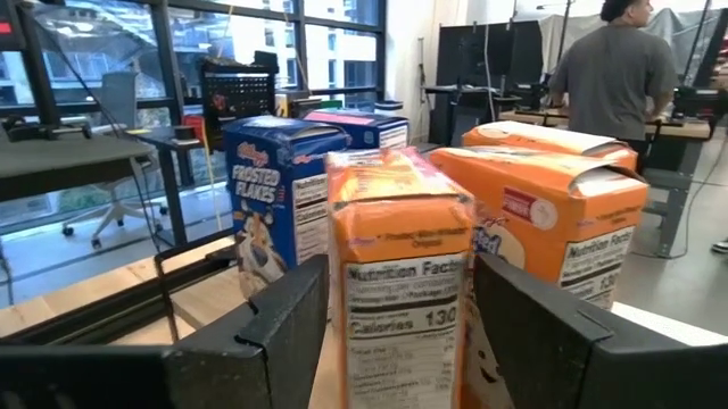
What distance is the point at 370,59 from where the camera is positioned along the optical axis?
4.964m

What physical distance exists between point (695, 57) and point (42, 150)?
4011 mm

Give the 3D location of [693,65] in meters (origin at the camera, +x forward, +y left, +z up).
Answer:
(2.894, -2.551, 1.105)

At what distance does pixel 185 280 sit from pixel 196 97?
3.356 meters

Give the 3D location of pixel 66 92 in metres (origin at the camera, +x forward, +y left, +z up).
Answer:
(2.724, 2.282, 0.838)

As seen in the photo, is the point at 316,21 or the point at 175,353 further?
the point at 316,21

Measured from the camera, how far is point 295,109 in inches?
108.79

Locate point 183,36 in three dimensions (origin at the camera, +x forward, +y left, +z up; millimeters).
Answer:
(3224, 1659, 1481)

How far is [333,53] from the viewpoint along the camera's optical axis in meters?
4.480

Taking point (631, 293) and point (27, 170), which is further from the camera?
point (631, 293)

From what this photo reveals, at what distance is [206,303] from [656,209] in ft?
10.468

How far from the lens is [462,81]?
3.397 meters

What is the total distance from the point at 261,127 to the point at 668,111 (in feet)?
9.442

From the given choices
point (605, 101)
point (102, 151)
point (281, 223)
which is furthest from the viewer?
point (605, 101)

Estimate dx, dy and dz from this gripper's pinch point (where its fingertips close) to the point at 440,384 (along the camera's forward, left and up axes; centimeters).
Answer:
(0.6, -1.1, -3.8)

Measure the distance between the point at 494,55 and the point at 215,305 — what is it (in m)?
3.521

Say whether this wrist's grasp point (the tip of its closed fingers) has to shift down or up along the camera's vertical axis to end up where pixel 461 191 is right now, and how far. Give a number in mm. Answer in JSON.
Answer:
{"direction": "up", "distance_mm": 22}

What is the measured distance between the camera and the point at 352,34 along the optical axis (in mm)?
4636

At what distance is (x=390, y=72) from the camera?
5.094m

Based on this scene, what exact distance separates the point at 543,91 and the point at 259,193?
3.197 meters

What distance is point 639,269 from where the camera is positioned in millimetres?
2277

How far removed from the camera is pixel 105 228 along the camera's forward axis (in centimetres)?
269.3

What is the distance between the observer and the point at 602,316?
6.6 centimetres

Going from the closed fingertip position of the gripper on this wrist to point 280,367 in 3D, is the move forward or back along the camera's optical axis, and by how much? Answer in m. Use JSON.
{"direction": "back", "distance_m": 0.042}

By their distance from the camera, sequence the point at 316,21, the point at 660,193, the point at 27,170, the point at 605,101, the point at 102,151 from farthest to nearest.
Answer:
the point at 316,21 → the point at 660,193 → the point at 605,101 → the point at 102,151 → the point at 27,170

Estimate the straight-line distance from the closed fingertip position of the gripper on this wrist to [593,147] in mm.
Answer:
100
